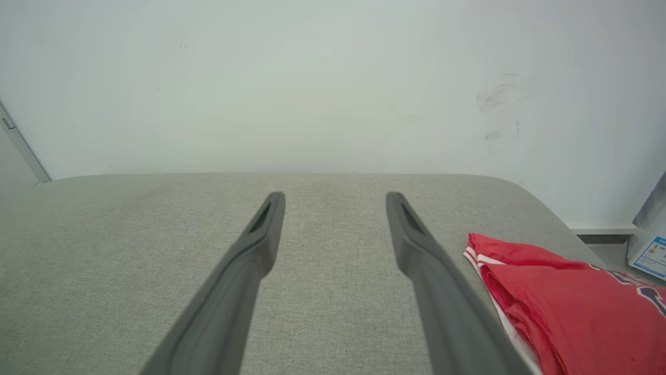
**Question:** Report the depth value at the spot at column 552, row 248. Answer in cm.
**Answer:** About 33.2 cm.

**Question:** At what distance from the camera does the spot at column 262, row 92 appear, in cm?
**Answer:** About 63.3 cm.

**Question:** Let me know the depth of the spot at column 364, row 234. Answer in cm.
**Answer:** About 35.2 cm.

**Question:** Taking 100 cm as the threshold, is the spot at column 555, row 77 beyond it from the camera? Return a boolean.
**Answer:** False

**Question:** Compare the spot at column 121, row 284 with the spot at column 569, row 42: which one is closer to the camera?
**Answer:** The spot at column 121, row 284.

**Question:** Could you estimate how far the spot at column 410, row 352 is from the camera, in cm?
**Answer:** About 22.6 cm.

